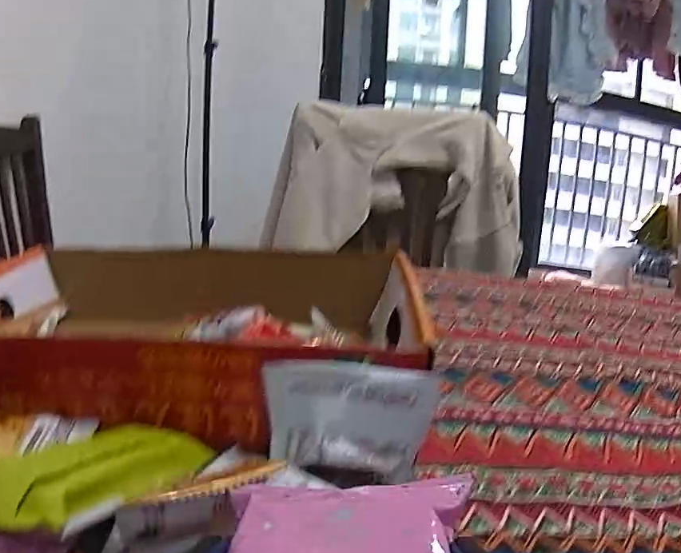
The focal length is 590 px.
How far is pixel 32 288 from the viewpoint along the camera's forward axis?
47.1cm

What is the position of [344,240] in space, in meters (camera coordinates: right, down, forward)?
(0.008, -0.078, 1.272)

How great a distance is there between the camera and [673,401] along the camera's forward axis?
408 millimetres

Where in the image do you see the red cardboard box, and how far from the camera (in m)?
[112,383], 0.288 m

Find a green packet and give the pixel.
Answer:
(72, 474)

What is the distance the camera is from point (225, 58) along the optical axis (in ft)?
5.958

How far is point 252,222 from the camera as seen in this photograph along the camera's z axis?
1962 mm

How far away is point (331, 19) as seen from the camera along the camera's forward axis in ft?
6.465

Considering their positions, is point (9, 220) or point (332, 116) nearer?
point (9, 220)

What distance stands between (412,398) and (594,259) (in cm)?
383.8

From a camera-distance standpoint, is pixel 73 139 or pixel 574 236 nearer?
pixel 73 139

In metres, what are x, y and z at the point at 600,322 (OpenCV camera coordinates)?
(0.275, 0.039, 0.590)

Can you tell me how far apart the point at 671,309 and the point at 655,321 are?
0.288 feet

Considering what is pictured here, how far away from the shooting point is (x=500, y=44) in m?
2.062

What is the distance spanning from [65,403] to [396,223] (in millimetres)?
1042

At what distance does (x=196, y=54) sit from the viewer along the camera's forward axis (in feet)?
5.677

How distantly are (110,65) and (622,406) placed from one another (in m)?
1.673

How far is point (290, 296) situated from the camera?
1.666ft

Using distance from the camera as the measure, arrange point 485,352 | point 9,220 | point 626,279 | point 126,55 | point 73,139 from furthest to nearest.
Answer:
1. point 626,279
2. point 126,55
3. point 73,139
4. point 9,220
5. point 485,352
